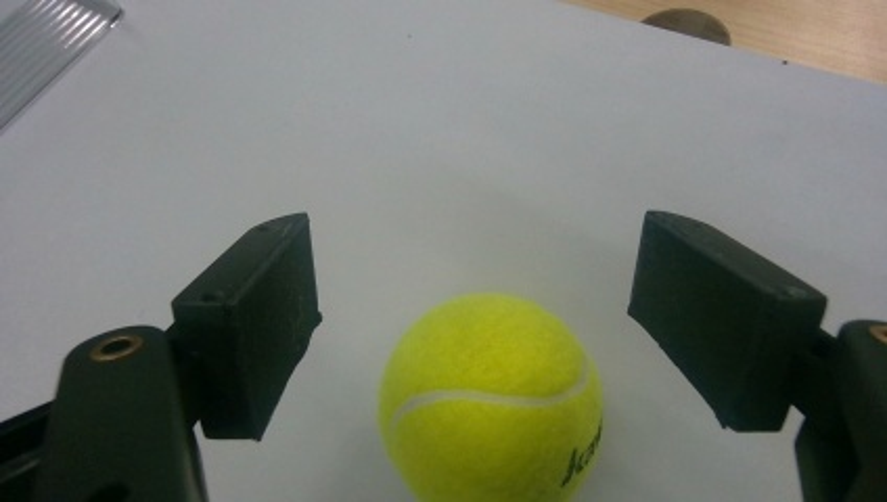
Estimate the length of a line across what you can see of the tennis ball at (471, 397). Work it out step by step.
Real size ~ 6.2 cm
Opposite edges: (379, 397), (601, 397)
Apparent size = 601 - 379 = 222 px
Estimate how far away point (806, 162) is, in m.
0.182
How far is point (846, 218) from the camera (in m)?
0.171
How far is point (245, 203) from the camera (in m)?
0.230
